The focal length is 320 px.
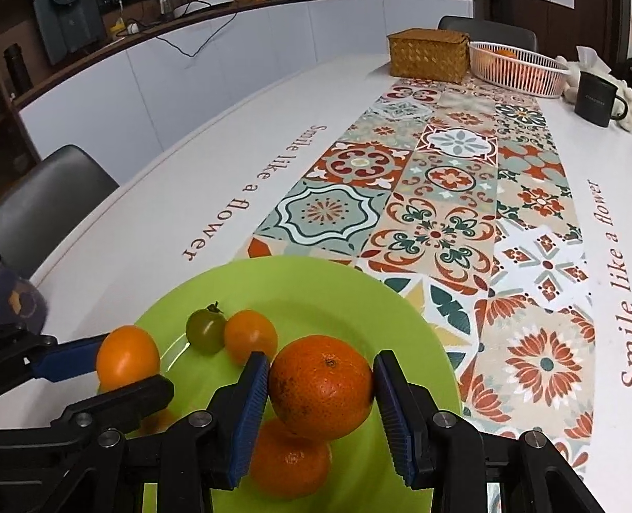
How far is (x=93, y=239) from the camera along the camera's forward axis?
33.3cm

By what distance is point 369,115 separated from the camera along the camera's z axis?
440 millimetres

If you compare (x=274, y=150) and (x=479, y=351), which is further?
(x=274, y=150)

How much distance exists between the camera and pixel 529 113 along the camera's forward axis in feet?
1.39

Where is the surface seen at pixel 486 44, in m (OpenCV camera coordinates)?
(0.429, -0.553, 0.595)

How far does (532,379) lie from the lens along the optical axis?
14.9 cm

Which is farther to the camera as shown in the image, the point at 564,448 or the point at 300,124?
the point at 300,124

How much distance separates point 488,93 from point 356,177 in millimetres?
412

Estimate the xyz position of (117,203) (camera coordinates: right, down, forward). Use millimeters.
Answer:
(-280, -78, 384)

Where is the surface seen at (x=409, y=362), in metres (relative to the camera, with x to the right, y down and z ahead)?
(0.050, 0.056, 0.157)

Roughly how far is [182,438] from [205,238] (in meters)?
0.24

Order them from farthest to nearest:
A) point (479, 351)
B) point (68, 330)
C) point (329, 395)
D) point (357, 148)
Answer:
point (357, 148), point (68, 330), point (479, 351), point (329, 395)

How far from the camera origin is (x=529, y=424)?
5.17 inches

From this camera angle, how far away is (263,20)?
114.8cm

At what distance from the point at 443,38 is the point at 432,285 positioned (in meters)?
0.60

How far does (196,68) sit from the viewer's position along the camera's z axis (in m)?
0.97

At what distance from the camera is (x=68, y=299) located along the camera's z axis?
26.4cm

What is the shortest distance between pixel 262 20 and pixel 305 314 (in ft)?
4.87

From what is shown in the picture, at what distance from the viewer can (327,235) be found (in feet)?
0.86

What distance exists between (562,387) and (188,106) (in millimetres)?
1235

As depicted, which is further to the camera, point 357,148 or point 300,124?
point 300,124

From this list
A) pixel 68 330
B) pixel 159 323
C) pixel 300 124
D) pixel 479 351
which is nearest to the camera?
pixel 479 351

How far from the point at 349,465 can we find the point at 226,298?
5.23 inches
